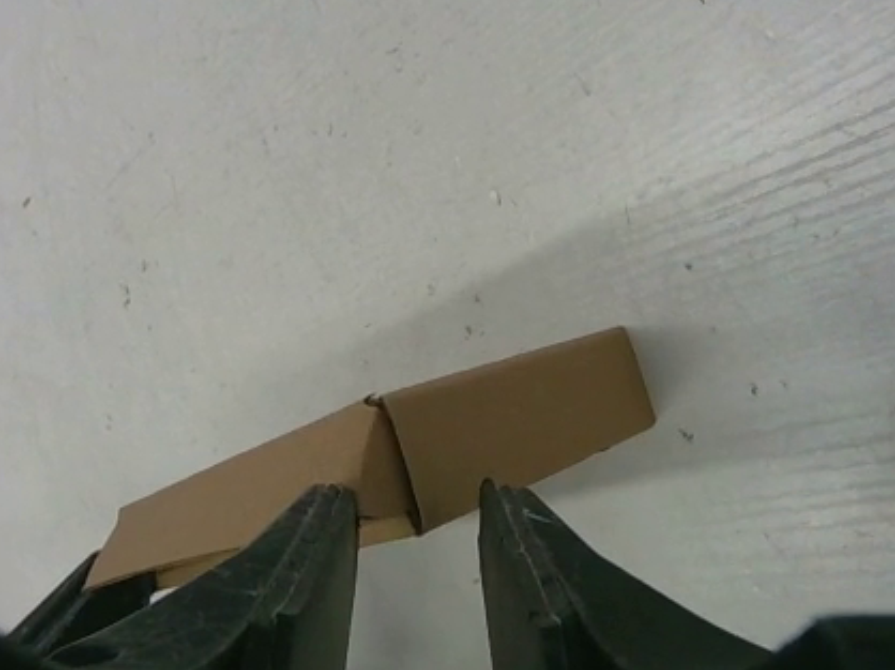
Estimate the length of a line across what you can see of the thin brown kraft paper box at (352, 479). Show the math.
Actual size ≈ 15.9 cm
Opposite edges: (93, 566), (644, 382)
Size in the image = √((644 - 93)² + (566 - 382)²) = 581 px
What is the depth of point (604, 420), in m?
0.19
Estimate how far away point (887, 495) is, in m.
0.17
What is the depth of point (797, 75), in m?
0.17
